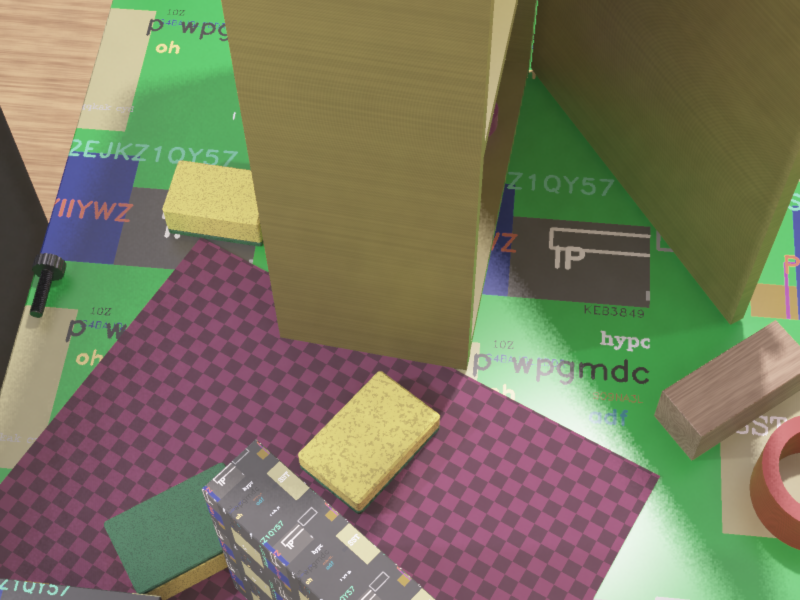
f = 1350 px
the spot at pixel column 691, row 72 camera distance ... 107 cm
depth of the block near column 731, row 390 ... 111 cm
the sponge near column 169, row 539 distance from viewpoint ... 106 cm
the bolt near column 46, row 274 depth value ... 121 cm
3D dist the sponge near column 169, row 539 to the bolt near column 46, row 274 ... 29 cm
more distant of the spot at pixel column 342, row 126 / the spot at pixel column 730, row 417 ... the spot at pixel column 730, row 417
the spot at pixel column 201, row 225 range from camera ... 123 cm
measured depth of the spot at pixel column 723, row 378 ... 111 cm
